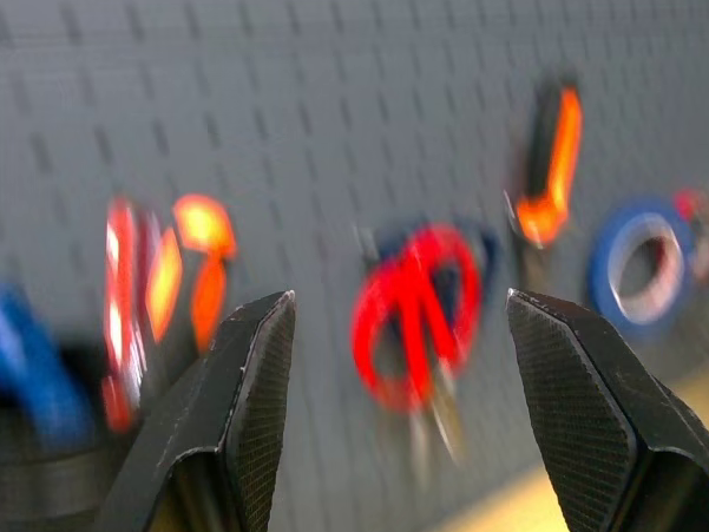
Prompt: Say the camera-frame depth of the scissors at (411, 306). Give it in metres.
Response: 0.317 m

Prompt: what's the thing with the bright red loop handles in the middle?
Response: a pair of scissors

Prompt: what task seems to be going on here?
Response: the gripper seems to be reaching toward tools hanging on a pegboard, maybe to pick one up.

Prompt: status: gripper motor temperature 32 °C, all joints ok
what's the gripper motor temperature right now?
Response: the gripper motor is at 32 °C.

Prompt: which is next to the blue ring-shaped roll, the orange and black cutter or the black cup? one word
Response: cutter

